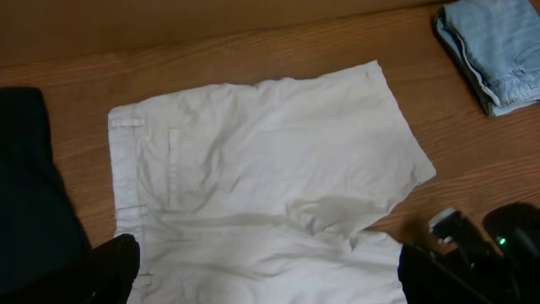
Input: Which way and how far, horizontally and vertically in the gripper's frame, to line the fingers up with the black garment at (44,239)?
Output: left by 0.323 metres and down by 0.208 metres
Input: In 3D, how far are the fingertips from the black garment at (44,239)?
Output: 0.443 metres
